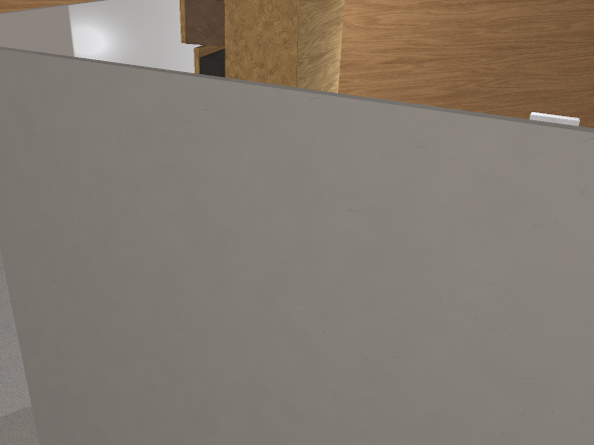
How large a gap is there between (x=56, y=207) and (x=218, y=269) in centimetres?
42.6

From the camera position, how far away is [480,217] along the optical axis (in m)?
0.84

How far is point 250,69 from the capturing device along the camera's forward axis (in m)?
1.30

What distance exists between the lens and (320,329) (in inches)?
41.28

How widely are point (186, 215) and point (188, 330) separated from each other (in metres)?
0.26

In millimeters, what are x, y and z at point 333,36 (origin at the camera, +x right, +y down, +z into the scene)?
(88, -451, 1467)

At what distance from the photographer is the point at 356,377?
1.05 metres

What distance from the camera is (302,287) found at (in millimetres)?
1032

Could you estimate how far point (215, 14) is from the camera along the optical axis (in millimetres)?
1286

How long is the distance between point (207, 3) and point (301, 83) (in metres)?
0.27

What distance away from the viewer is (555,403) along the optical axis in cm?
89.9

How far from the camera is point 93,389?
1.47 meters

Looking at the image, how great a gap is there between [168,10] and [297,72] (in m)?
0.70

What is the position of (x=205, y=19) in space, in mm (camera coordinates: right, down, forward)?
(-201, -446, 1298)

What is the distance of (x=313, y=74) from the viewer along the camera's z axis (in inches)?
53.97

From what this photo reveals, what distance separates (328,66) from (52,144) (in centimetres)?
68.0

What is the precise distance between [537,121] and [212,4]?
77.5cm

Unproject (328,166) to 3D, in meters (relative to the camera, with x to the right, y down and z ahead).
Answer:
(0.047, -0.085, 0.920)
